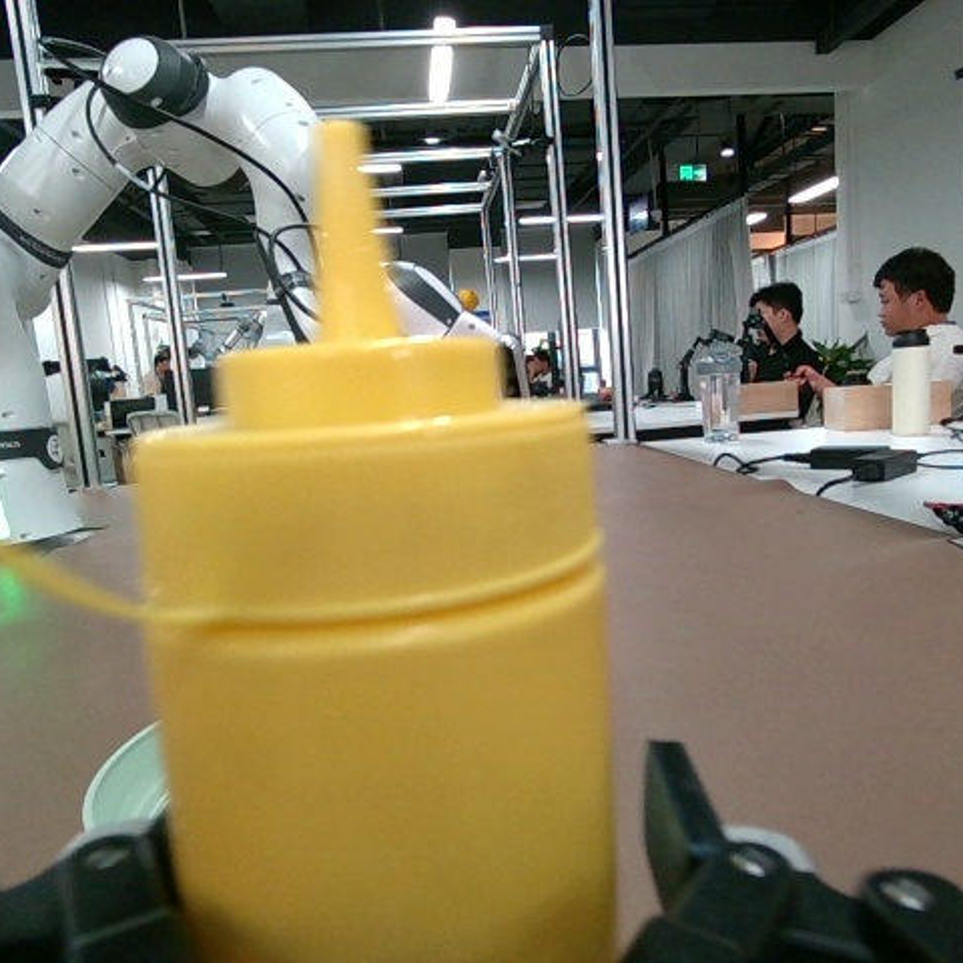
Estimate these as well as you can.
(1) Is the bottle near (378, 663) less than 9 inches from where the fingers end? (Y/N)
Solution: Y
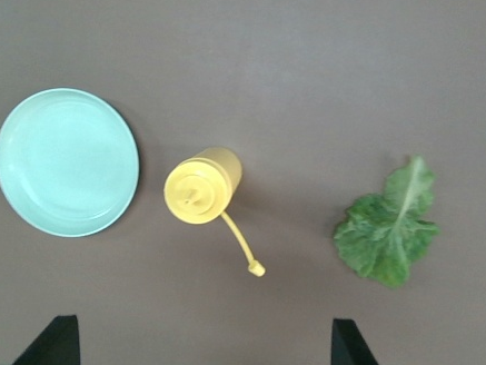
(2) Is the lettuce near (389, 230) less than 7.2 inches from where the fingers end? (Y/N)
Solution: N
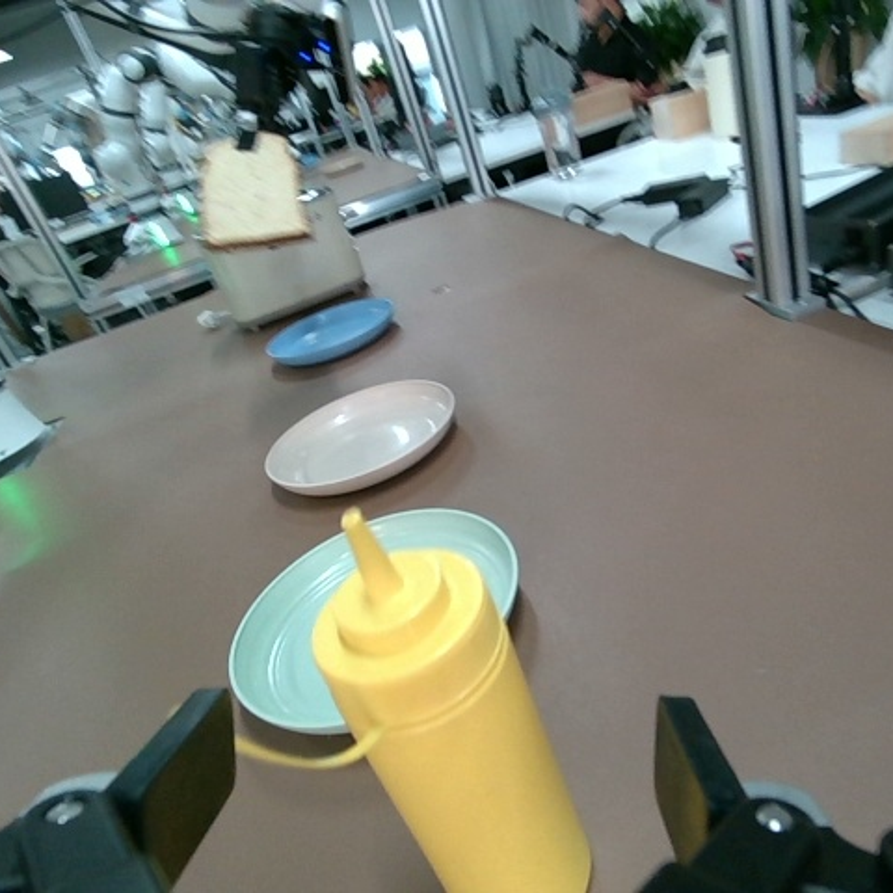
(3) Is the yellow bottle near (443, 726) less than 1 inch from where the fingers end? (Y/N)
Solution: N
